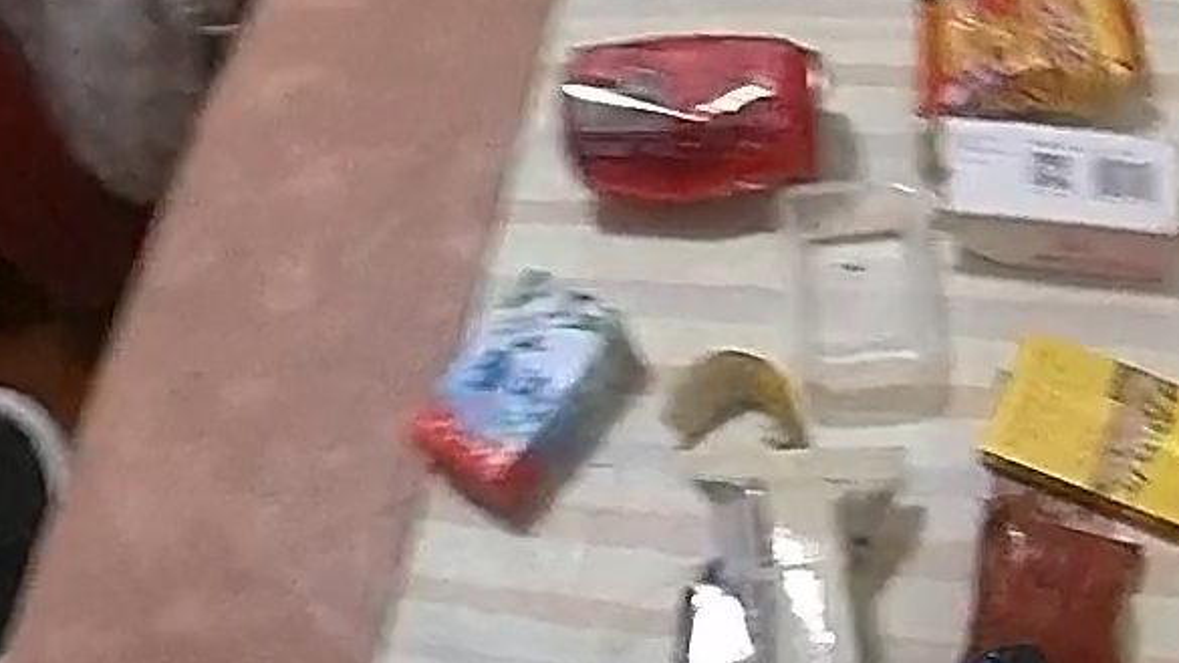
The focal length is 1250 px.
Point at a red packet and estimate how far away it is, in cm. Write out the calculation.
Position in the image: (686, 117)
Endpoints: (563, 129), (821, 118)
Apparent size = √((821 - 563)² + (129 - 118)²) = 258 px
Real size ≈ 10.8 cm
Depth = focal length × real size / apparent size = 1250 × 10.8 / 258 = 52.3 cm
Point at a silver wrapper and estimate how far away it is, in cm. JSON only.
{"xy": [768, 609], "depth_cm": 38.1}
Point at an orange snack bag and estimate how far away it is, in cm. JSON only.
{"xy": [1024, 37], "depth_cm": 49.5}
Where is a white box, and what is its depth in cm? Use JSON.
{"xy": [1063, 194], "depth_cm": 44.3}
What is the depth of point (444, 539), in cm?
50.2
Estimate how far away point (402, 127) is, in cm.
62.8
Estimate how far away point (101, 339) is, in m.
1.230
